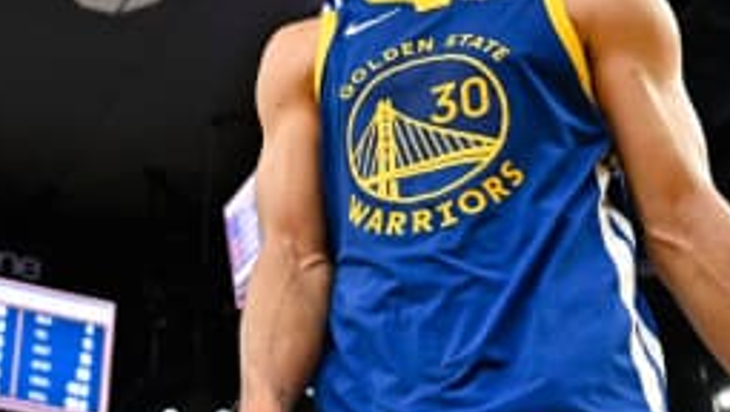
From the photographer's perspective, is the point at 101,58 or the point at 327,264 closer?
the point at 327,264

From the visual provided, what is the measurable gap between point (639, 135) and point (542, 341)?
32 cm

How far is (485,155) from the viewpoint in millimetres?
2070

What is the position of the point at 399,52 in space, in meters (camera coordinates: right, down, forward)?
(0.04, -0.19, 2.19)

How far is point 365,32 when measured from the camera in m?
2.26

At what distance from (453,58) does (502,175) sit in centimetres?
17

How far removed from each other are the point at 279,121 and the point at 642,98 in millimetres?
476

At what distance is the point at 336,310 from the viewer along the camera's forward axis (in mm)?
2088

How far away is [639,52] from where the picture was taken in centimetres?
212

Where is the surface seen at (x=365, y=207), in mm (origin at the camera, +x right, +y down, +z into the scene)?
(0, 2, 2111)

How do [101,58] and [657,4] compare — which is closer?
[657,4]

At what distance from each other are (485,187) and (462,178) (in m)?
0.03

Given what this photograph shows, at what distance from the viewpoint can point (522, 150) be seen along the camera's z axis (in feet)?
6.78

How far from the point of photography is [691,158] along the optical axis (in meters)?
2.07

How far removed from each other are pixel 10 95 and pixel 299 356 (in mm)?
7020

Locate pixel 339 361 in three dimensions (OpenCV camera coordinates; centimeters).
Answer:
(-3, 18, 204)

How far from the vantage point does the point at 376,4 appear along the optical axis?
230 cm

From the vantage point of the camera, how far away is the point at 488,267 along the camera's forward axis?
1.98 m

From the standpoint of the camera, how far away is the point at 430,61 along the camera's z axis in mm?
2150

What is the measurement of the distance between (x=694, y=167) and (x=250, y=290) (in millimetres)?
549
